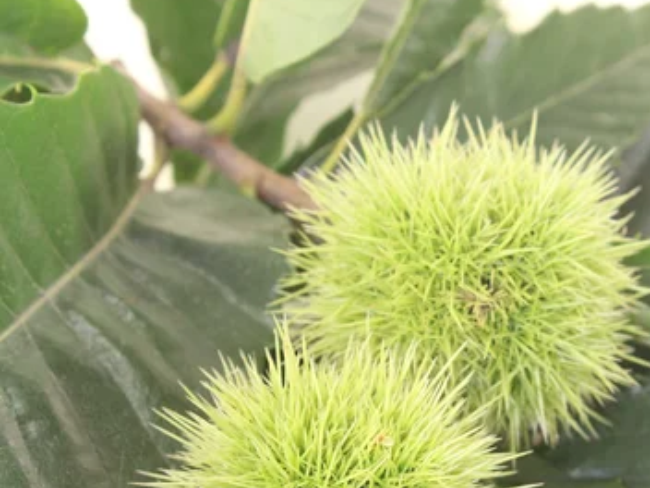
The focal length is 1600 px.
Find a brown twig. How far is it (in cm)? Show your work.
Location: (220, 152)
Edges: (115, 67), (312, 209)
Span in the image = sqrt((312 - 115)^2 + (209 - 67)^2) = 243 px
True span: about 4.9 cm
Depth = focal length * true span / span in the image = 1600 * 4.9 / 243 = 32.3 cm
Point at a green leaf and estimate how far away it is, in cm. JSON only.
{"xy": [573, 74], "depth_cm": 32.9}
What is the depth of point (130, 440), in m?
0.263
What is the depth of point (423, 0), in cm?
31.7
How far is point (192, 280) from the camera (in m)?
0.287
